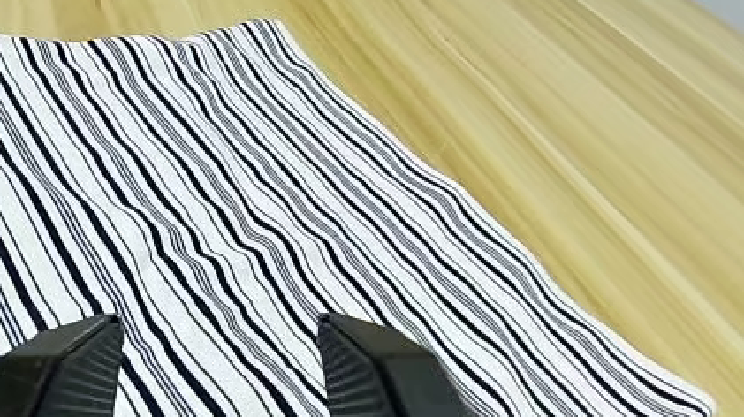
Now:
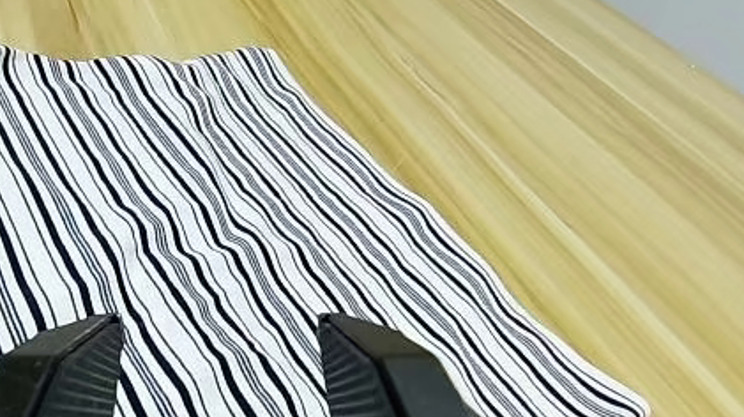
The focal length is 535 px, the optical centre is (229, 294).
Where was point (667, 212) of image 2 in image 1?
[731, 203]
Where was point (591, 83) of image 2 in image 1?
[645, 63]
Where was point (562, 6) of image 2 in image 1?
out of view
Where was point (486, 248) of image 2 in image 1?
[538, 241]
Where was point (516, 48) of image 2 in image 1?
[565, 25]
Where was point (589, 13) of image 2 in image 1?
out of view
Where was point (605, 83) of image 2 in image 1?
[660, 64]
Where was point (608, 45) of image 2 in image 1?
[662, 23]
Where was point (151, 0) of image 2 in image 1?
out of view
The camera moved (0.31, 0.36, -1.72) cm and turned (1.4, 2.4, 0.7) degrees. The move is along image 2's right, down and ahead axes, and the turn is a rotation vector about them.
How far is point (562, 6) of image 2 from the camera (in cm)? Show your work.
In image 1: out of view, so can't triangulate
Depth by eye ≈ 75.7 cm
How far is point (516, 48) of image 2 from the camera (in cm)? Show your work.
In image 1: (565, 25)
Lens distortion: small
With the camera's turn undone = (565, 25) rotated by (-1.4, -2.4, -0.7) degrees = (528, 44)
Shift in x = 528 - 516 = 12 px
Pixels from centre = 528 - 229 = 299 px
Depth = (focal length * move right - pixels from centre * move ahead) / shift = (535 * 0.31 - 299 * (-1.72)) / 12 = (165.85 - (-514.28)) / 12 = 680.13 / 12 = 56.7 cm
